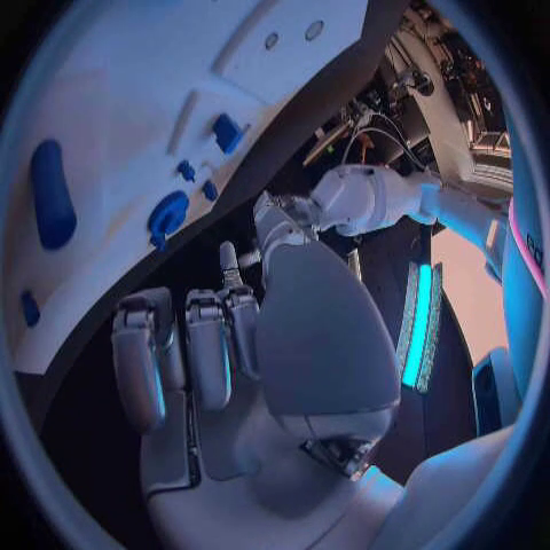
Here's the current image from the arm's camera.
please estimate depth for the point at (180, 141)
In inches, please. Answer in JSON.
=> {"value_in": 3.8}
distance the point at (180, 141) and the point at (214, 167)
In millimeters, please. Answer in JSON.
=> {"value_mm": 109}
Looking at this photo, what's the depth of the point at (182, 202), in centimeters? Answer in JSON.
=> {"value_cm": 16.9}
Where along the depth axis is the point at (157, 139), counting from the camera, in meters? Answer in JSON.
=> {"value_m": 0.080}
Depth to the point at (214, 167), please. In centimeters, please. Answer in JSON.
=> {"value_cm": 19.8}
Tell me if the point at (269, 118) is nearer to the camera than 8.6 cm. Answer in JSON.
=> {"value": false}
